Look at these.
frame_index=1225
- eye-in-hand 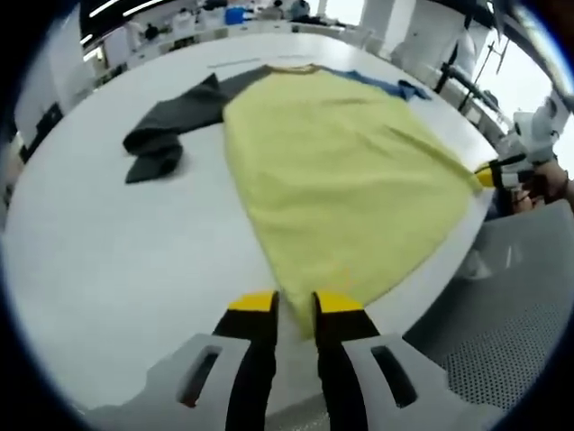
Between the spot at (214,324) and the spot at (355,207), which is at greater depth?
the spot at (355,207)
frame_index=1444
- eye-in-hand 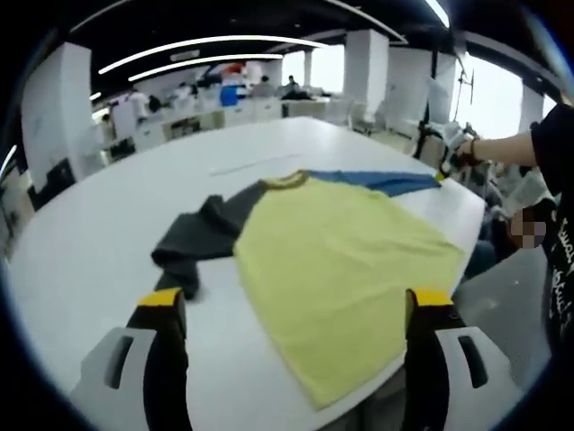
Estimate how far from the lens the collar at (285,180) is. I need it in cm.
about 46.4 centimeters
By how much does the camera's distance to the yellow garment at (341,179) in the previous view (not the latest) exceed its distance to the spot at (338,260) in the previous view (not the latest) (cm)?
about 3.8 centimeters
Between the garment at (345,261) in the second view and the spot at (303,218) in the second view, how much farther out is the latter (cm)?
about 8.1 centimeters
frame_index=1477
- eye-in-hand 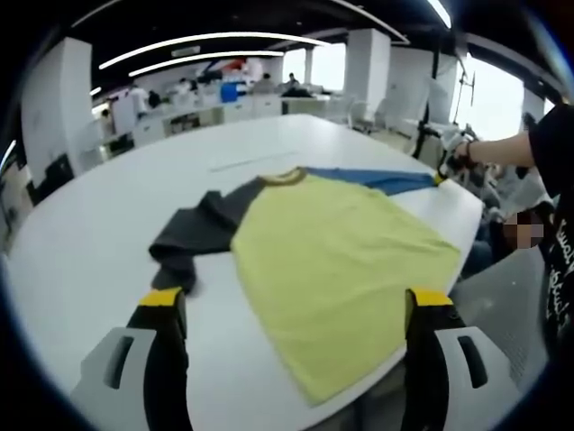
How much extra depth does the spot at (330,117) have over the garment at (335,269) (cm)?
about 212.4 centimeters
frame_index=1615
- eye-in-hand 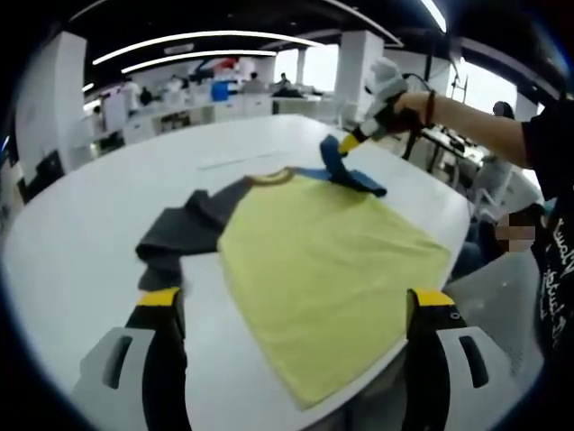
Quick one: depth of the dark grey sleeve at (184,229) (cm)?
about 30.8 centimeters
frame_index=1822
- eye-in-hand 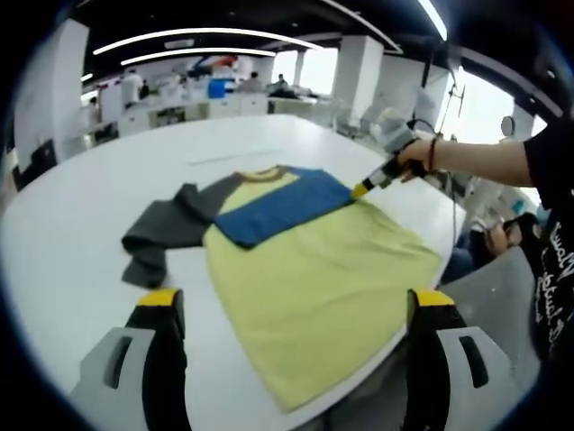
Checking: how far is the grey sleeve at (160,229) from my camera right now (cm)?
about 27.4 centimeters
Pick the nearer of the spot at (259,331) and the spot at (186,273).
the spot at (259,331)
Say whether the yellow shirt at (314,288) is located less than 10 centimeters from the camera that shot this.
no
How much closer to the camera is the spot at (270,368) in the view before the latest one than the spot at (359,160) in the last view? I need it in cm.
46.6 centimeters
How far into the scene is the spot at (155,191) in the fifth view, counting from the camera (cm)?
about 36.2 centimeters
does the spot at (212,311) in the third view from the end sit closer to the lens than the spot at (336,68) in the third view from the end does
yes
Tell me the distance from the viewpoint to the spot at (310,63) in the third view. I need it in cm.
about 438.3 centimeters
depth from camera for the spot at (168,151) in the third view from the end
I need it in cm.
about 67.9 centimeters
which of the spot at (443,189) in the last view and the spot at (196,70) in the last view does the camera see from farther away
the spot at (196,70) in the last view
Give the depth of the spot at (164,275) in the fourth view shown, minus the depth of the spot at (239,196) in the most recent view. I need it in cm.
-14.2 centimeters
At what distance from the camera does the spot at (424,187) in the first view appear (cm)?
about 18.1 centimeters
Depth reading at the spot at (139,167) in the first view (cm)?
about 18.0 centimeters
